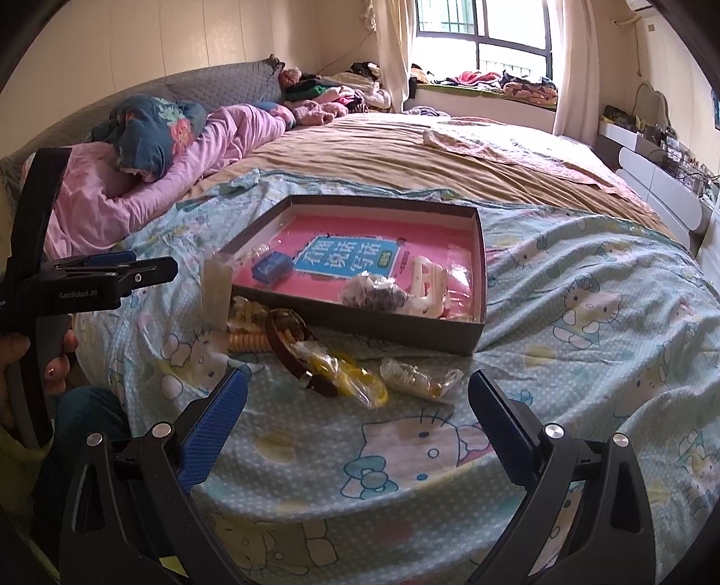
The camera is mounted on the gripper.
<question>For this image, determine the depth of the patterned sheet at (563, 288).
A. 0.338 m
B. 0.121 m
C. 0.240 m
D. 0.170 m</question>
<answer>C</answer>
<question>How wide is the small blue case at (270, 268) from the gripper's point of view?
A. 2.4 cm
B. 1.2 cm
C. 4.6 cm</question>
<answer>C</answer>
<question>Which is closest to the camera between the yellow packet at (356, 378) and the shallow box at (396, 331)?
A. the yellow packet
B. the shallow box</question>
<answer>A</answer>
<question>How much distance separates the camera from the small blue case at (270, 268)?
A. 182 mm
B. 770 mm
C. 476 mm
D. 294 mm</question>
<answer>D</answer>
